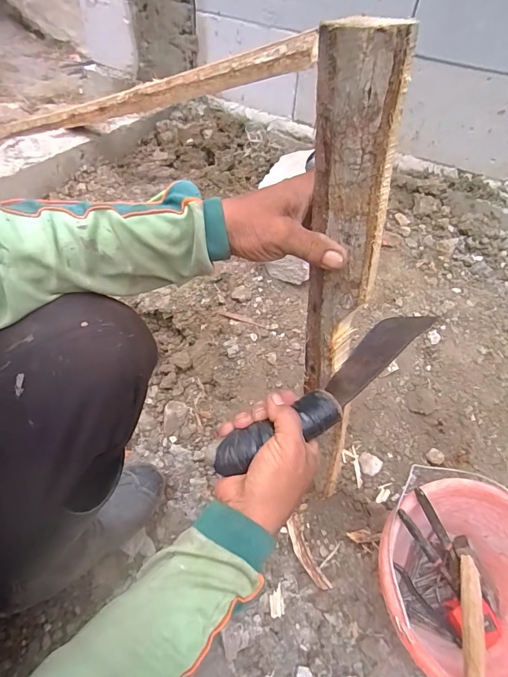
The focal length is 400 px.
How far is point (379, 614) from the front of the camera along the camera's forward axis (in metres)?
0.59

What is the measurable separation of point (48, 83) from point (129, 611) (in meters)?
2.49

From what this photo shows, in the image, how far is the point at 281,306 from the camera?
0.81 meters

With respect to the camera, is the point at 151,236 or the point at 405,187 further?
the point at 405,187

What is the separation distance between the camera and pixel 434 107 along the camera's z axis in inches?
36.26

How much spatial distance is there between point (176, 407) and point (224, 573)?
473mm

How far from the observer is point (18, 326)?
31.9 cm

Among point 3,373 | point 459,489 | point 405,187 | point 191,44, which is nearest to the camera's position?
point 3,373

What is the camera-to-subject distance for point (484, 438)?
0.71 metres

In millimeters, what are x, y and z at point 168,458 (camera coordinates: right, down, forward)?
(-154, 215, 713)

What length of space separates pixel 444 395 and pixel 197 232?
0.59m

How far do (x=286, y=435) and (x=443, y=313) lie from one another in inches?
23.47

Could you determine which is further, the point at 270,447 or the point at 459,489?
the point at 459,489

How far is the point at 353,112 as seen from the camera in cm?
26.9

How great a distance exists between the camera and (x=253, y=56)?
61.0 centimetres

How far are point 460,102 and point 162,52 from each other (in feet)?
2.82

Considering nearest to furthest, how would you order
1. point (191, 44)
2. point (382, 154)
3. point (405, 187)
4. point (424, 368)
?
point (382, 154), point (424, 368), point (405, 187), point (191, 44)

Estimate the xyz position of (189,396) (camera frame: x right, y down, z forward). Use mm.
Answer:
(-126, 114, 779)

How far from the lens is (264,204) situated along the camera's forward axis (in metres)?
0.34

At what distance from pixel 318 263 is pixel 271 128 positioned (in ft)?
3.11

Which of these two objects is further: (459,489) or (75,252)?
(459,489)

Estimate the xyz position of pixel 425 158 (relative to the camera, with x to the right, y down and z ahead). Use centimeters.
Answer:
(42.3, -44.5, 98.4)

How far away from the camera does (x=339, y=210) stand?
323 mm
